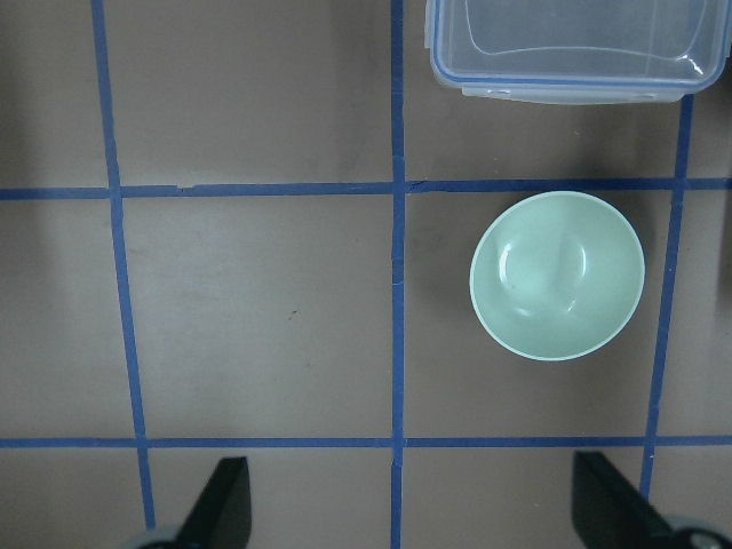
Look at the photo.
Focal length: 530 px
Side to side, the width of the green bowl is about 13 centimetres.
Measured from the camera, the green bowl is 46 centimetres away.
